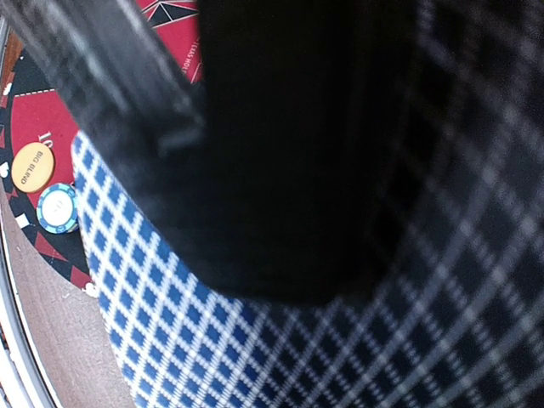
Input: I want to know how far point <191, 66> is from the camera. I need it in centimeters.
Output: Depth: 27.7 centimeters.
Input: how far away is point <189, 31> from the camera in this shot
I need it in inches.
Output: It's about 11.3 inches away.
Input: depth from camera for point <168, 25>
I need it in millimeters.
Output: It's 280 millimeters away.
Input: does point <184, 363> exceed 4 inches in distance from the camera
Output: no
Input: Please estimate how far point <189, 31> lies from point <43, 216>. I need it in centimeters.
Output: Straight line: 25.2 centimeters.
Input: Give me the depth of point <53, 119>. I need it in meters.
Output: I'd say 0.217 meters.
